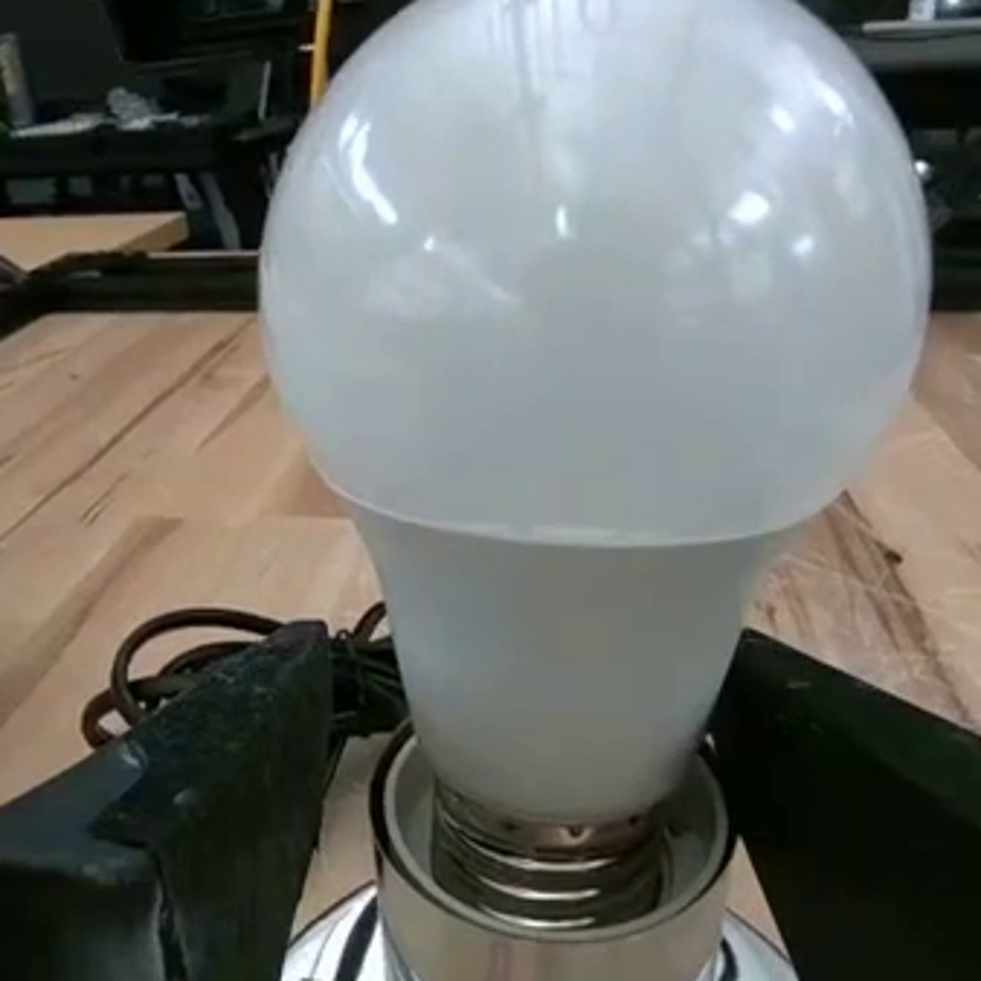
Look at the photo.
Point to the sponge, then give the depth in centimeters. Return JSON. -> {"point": null, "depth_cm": null}
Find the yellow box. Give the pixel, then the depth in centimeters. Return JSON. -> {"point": null, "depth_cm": null}
What's the left-right and up-down distance between where the gripper is pointing and the pale lightbulb @ (596, 288), in centimeters? Return JSON. Count right and up as positive. -> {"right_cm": 0.2, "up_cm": 4.8}
Give a pixel on a metal socket, and its distance along the optical axis in centimeters. Return JSON. -> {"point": [538, 965], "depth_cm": 8.6}
